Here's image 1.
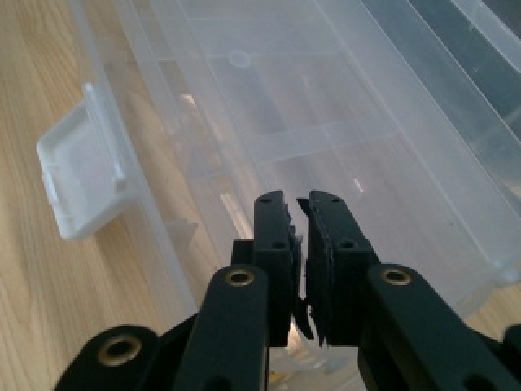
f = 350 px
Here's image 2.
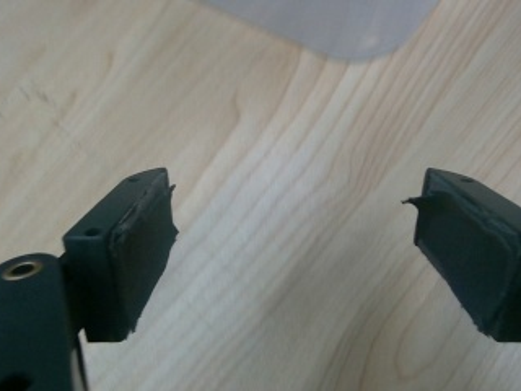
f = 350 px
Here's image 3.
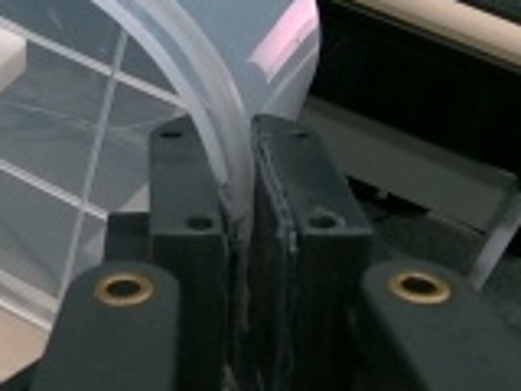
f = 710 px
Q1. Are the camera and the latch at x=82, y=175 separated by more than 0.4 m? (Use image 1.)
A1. no

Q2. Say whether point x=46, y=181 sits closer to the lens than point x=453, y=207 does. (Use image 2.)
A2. no

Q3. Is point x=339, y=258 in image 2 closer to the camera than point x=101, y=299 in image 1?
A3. yes

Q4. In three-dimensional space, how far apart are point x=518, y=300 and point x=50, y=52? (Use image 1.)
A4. around 0.506 m

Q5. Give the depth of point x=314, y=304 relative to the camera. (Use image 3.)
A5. around 0.082 m

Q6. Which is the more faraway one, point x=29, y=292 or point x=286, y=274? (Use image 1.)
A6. point x=29, y=292

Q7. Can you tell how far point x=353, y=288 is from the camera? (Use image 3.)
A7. around 0.080 m

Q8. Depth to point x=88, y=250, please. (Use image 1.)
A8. around 0.238 m

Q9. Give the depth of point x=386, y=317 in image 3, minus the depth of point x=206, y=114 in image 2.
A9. -0.108 m

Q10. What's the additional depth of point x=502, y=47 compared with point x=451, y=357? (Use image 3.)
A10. around 1.000 m

